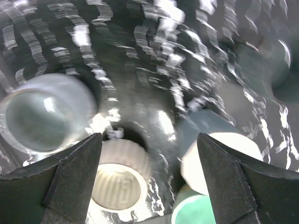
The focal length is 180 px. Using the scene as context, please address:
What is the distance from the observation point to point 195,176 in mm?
202

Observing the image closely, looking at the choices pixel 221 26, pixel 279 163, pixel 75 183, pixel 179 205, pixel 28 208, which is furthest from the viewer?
pixel 279 163

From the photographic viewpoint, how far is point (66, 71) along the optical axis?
0.883 feet

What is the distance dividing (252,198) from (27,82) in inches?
9.34

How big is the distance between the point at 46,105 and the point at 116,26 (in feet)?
0.54

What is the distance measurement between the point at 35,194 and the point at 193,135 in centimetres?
16.5

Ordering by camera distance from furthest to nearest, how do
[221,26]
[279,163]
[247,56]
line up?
1. [279,163]
2. [221,26]
3. [247,56]

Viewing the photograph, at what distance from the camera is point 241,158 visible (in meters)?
0.09

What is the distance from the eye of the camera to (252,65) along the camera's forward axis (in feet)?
0.68

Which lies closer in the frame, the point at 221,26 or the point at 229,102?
the point at 221,26

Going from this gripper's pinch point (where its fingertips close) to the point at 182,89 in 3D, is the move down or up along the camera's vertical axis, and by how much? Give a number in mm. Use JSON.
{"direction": "up", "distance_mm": 57}

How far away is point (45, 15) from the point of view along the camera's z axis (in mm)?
243

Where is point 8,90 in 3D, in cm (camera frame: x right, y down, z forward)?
(-21.9, -3.6, 27.7)

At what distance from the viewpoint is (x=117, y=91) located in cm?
28.1

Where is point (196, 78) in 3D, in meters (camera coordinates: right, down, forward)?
(0.068, -0.054, 0.277)

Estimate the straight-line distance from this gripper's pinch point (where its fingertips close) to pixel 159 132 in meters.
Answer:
0.16

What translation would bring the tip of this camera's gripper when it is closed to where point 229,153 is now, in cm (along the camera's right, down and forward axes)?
(4.3, 0.2, -5.2)

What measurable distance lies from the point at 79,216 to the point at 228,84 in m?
0.26

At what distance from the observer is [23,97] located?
8.42 inches

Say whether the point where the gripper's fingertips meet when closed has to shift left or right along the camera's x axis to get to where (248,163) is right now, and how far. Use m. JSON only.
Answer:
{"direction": "right", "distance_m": 0.047}

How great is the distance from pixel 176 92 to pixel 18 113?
0.21 meters

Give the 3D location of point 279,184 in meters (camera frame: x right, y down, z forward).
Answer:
(0.039, 0.021, 0.055)

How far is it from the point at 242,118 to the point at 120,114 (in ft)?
0.66

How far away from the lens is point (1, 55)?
0.26m

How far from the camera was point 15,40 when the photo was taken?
253mm

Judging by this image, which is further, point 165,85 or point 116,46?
point 165,85

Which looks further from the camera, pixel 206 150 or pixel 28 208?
pixel 206 150
